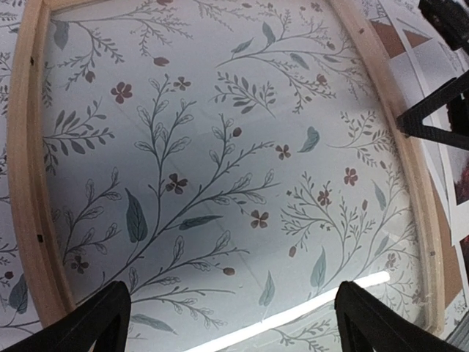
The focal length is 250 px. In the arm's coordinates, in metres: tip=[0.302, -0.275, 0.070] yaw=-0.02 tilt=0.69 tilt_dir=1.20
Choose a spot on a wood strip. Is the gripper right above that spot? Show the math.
Wood strip: pixel (368, 44)
Going straight down, the gripper lands at: (206, 270)
Gap right in the picture ≈ 0.162 m
Gap up in the picture ≈ 0.207 m
Picture right, in the arm's axes = (cos(yaw), sin(yaw)) = (cos(-0.02), sin(-0.02)) = (1.000, -0.020)
Picture up, in the arm's axes = (-sin(yaw), cos(yaw)) = (0.020, 1.000)
Move = gap right × picture right + gap up × picture up = 0.162 × (1.000, -0.020) + 0.207 × (0.020, 1.000) = (0.166, 0.204) m
Target = tip + move = (0.302, -0.275) + (0.166, 0.204) = (0.468, -0.071) m
Length of the move = √(0.166² + 0.204²) = 0.263 m
Lined up (within 0.02 m)? 0.263 ≥ 0.02, so no
